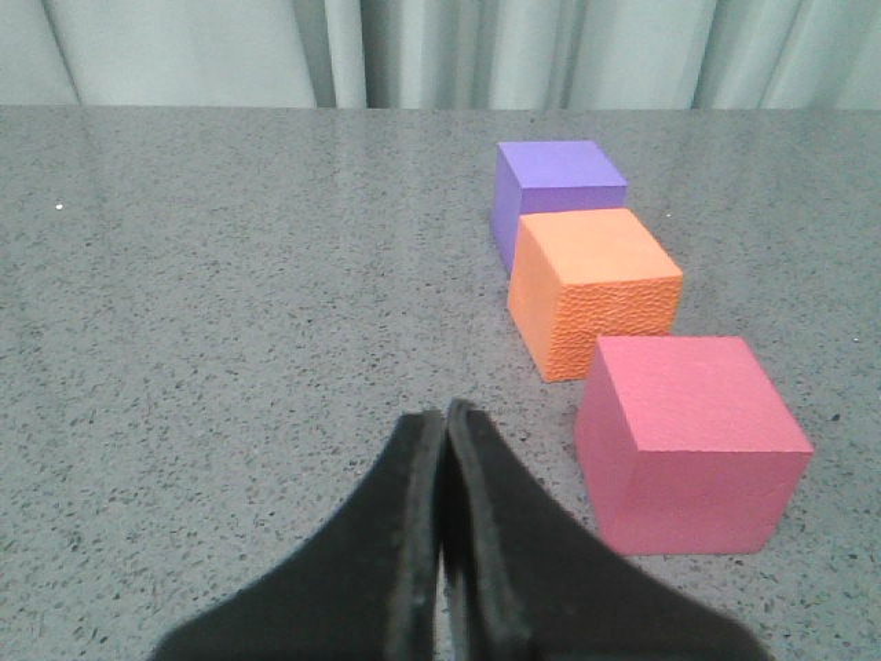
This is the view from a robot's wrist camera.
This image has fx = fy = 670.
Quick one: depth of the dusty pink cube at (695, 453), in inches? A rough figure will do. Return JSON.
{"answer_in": 9}
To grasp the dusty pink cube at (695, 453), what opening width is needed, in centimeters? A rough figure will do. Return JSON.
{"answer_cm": 9}
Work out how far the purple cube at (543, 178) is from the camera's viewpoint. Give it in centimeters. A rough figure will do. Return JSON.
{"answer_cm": 38}
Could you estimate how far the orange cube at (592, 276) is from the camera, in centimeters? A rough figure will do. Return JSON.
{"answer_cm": 30}
